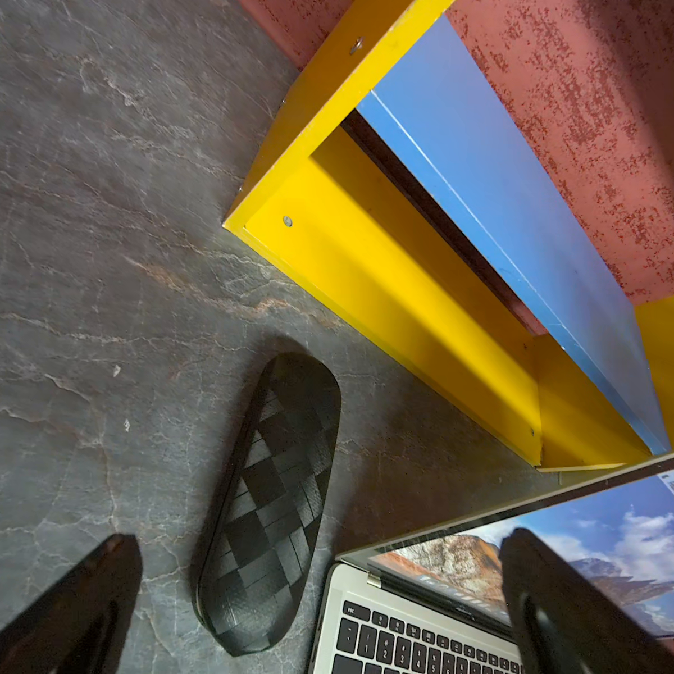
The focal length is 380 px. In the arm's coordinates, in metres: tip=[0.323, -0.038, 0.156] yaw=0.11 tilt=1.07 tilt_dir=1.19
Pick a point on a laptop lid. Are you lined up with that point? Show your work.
Laptop lid: at (654, 529)
Spot straight below the gripper: (136, 533)
Error right in the image ≈ 0.201 m
Error up in the image ≈ 0.000 m
Image right, in the arm's axes = (cos(yaw), sin(yaw)) = (cos(0.11), sin(0.11)) = (0.994, 0.110)
Image up, in the arm's axes = (-sin(yaw), cos(yaw)) = (-0.110, 0.994)
Move = error right × image right + error up × image up = 0.201 × (0.994, 0.110) + 0.000 × (-0.110, 0.994) = (0.200, 0.022) m
New position = tip + move = (0.323, -0.038) + (0.200, 0.022) = (0.523, -0.016) m
Distance to move = √(0.200² + 0.022²) = 0.201 m
Lined up (within 0.02 m)? 0.201 ≥ 0.02, so no
